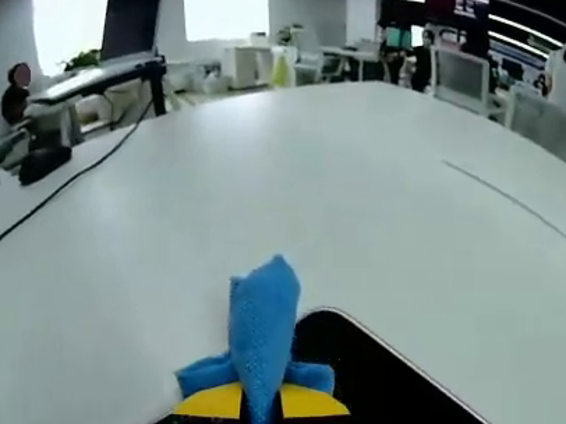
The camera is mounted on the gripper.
Input: I want to know how far the blue cloth located at (266, 308) is from the camera. Answer in a sentence.
Output: The camera sees the blue cloth located at (266, 308) at a depth of 11.5 centimeters.
Input: I'd like to know which is nearer the camera: the monitor located at (130, 16) or the spot at (321, 180). Answer in a sentence.
Output: In this photo, of the monitor located at (130, 16) and the spot at (321, 180), the one closer to the camera is the spot at (321, 180).
Input: What's the camera's distance to the table located at (370, 193)? Answer in a sentence.
Output: The camera depth at the table located at (370, 193) is 28.6 centimeters.
Input: Which object lies further away from the lens, the spot at (9, 241) or the spot at (350, 315)? Answer in a sentence.
Output: Ranking the spot at (9, 241) and the spot at (350, 315) by depth, the farther comes out as the spot at (9, 241).
